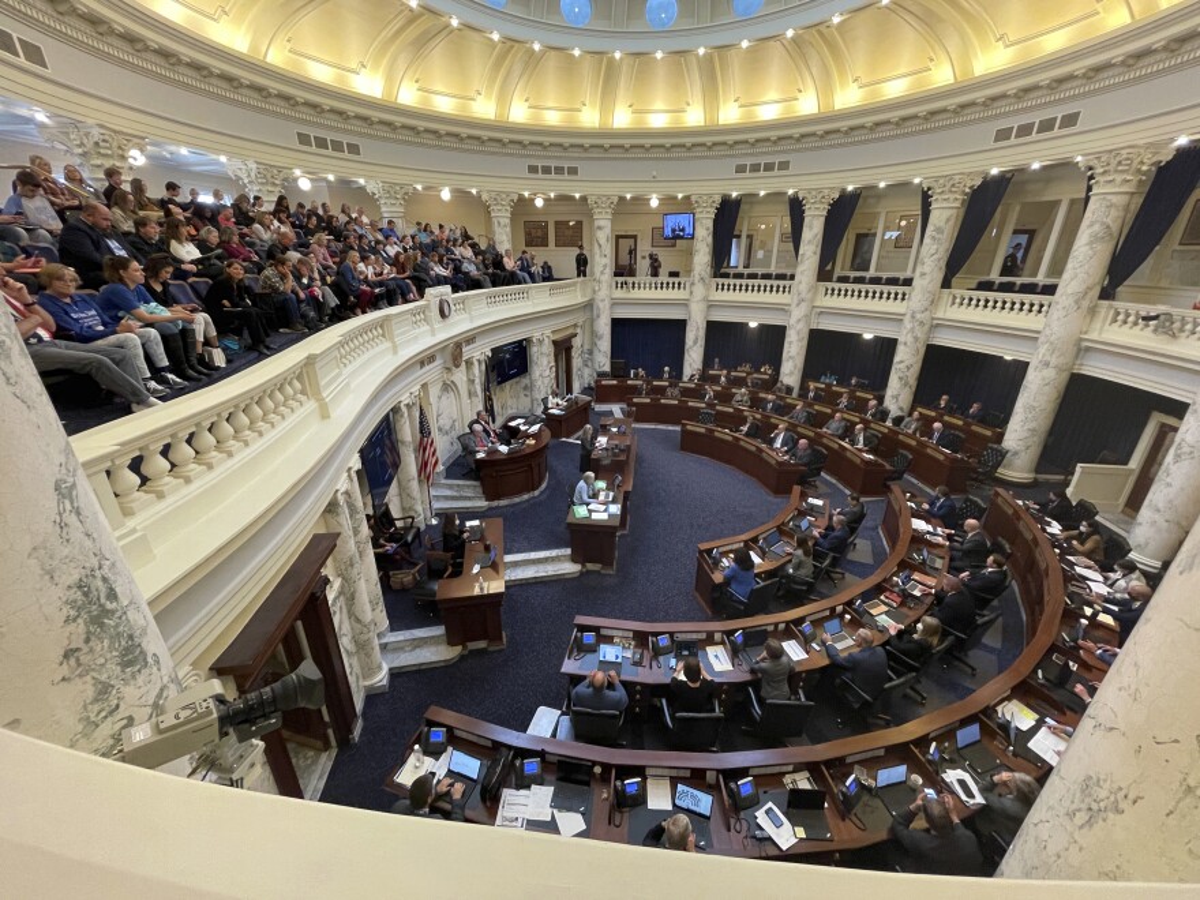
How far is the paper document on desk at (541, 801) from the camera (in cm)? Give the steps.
Opposite edges: (539, 785), (539, 821)
Actual span ≈ 30.8 cm
Span in pixels = 821 − 785 = 36 px
Focal length ≈ 490 px
Depth = focal length × actual span ÷ span in pixels = 490 × 30.8 ÷ 36 = 419.2 cm
